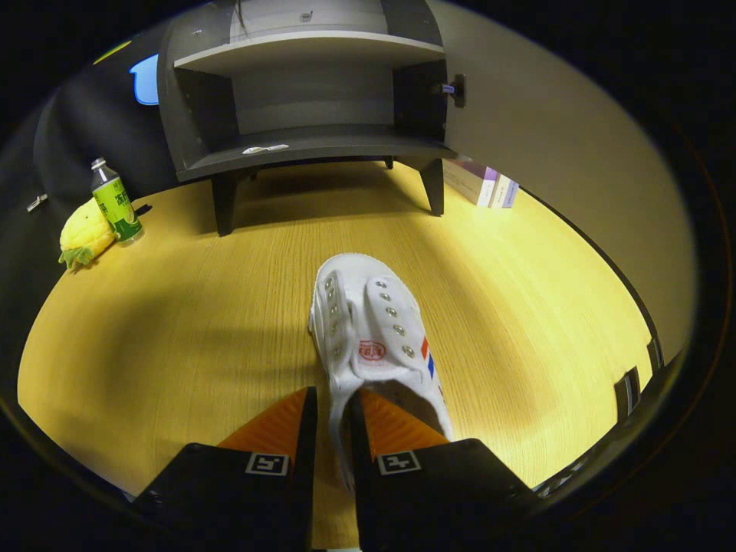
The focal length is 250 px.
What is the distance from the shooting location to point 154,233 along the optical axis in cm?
24.0

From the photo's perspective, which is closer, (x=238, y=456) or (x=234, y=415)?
(x=238, y=456)

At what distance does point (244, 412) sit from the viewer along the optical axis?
11.8 cm

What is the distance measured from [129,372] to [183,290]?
100 millimetres

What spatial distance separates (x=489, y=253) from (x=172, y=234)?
1.210ft

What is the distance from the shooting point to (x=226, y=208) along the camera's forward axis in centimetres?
22.3

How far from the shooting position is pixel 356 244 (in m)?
0.239

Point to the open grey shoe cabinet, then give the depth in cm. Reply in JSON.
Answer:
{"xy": [303, 142], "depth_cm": 20.0}

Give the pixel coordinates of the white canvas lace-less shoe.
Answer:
(372, 330)

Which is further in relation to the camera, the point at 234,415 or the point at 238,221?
the point at 238,221

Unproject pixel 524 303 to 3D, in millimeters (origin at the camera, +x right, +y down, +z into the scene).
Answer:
(145, 27, 199)

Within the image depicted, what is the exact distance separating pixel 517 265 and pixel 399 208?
15.5 cm

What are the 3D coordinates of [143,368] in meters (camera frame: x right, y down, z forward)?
(-0.168, 0.081, 0.121)

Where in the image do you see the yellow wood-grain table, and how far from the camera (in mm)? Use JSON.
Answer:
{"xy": [165, 337], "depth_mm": 144}

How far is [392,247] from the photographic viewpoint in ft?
0.784

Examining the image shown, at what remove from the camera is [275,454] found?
0.064 metres

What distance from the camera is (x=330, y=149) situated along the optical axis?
0.183 metres

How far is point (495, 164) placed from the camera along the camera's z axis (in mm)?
163

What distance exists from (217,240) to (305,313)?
0.148 m

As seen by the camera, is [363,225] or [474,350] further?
[363,225]
